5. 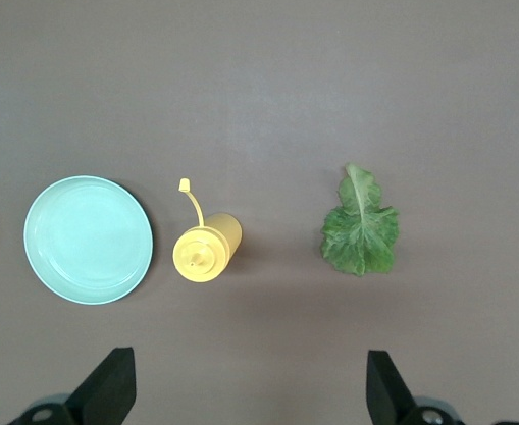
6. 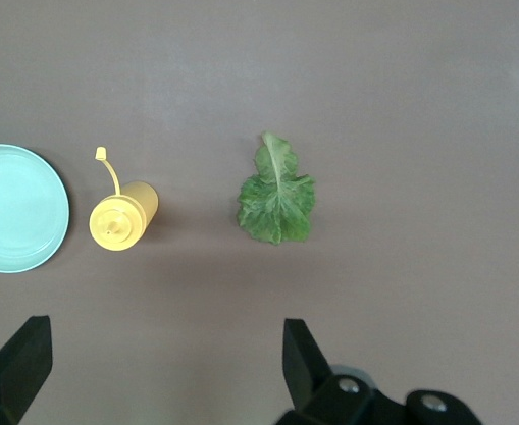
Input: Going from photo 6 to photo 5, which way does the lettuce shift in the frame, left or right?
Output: right
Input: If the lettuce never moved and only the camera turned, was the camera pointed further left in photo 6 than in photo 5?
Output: no
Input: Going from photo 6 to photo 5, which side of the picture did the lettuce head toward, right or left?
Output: right
